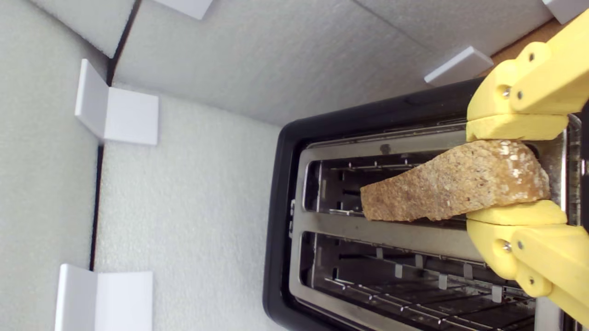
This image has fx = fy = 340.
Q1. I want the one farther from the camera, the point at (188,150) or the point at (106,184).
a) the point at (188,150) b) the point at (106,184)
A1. a

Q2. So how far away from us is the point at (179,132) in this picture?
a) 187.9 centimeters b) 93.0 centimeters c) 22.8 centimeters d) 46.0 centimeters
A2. d

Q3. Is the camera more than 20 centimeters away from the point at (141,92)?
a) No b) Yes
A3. b

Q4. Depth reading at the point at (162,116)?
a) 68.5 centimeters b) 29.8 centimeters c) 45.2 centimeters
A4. c

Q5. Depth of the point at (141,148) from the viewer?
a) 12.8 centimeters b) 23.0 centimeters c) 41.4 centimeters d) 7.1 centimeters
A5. c

